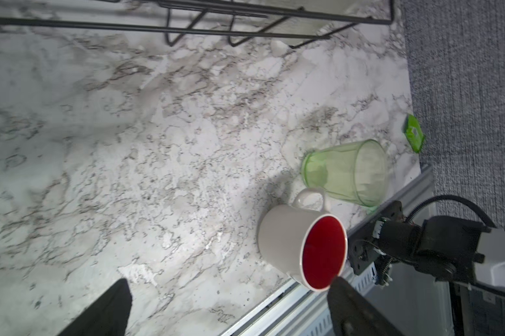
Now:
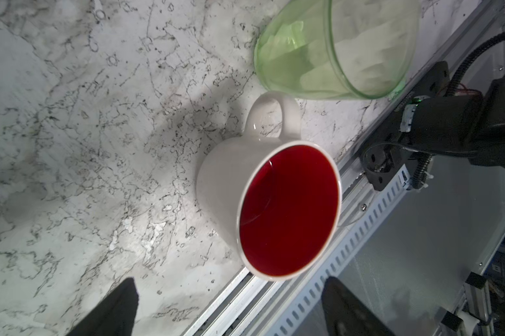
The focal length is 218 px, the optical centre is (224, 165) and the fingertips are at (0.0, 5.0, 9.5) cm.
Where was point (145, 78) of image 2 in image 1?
[253, 159]
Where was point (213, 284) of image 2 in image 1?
[247, 302]
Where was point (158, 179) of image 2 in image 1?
[242, 214]
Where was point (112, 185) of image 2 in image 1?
[220, 209]
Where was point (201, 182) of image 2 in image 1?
[264, 224]
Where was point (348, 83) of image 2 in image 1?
[357, 194]
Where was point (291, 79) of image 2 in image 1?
[324, 183]
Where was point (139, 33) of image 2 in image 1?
[257, 138]
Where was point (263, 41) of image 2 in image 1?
[310, 160]
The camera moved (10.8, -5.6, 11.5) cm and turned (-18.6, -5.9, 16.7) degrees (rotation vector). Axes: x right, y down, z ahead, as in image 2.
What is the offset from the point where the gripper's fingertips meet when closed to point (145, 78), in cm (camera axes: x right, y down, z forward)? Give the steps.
Match in image 1: (253, 159)
Lens distortion: small
Without the rotation = (253, 159) rotated by (18.6, 5.9, -16.7) degrees = (265, 72)
Parallax in x = 265 - 145 = 120 px
Pixels from centre = 265 - 224 = 41 px
Depth = (focal length × move right - pixels from centre × move ahead) / parallax = (218 × 10.8 - 41 × 11.5) / 120 = (2354.4 - 471.5) / 120 = 1882.9 / 120 = 15.7 cm
Right of the camera ≈ -5.8 cm
Down from the camera ≈ -5.9 cm
Offset = (right, down, depth) - fingertips = (-5.8, -5.9, 15.7) - (0.0, 5.0, 9.5) = (-5.8, -10.9, 6.2) cm
Between the fingers? no
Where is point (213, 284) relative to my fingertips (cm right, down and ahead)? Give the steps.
Match in image 1: (247, 302)
Lens distortion: small
Without the rotation = (247, 302) rotated by (18.6, 5.9, -16.7) degrees = (291, 207)
Parallax in x = 291 - 213 = 78 px
Pixels from centre = 291 - 224 = 67 px
Depth = (focal length × move right - pixels from centre × move ahead) / parallax = (218 × 10.8 - 67 × 11.5) / 78 = (2354.4 - 770.5) / 78 = 1583.9 / 78 = 20.3 cm
Right of the camera ≈ -1.1 cm
Down from the camera ≈ 10.4 cm
Offset = (right, down, depth) - fingertips = (-1.1, 10.4, 20.3) - (0.0, 5.0, 9.5) = (-1.1, 5.4, 10.8) cm
Between the fingers? no
